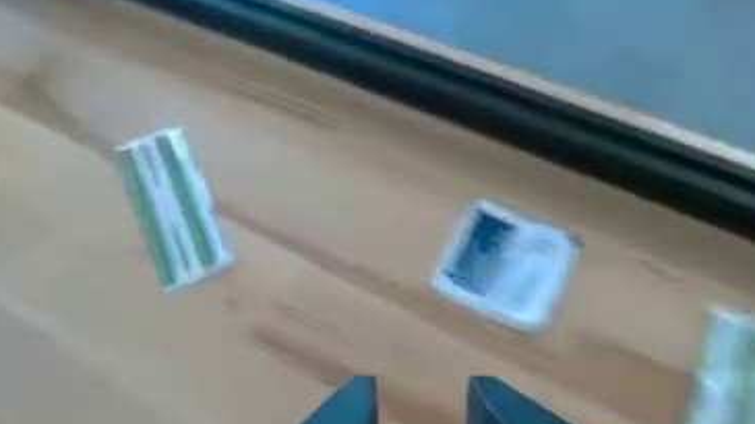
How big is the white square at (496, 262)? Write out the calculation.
Physical size ≈ 5.3 cm
Edges: (450, 246), (565, 287)
Size in pixels = sqrt((565 - 450)^2 + (287 - 246)^2) = 122 px
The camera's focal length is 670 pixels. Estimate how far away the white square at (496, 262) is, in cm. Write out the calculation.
Distance = focal length * physical size / size in pixels = 670 * 5.3 / 122 = 29.1 cm
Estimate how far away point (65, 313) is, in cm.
30.8
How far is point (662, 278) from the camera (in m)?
0.284
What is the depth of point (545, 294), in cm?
28.6
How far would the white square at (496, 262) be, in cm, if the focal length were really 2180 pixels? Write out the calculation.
Distance = focal length * physical size / size in pixels = 2180 * 5.3 / 122 = 94.7 cm
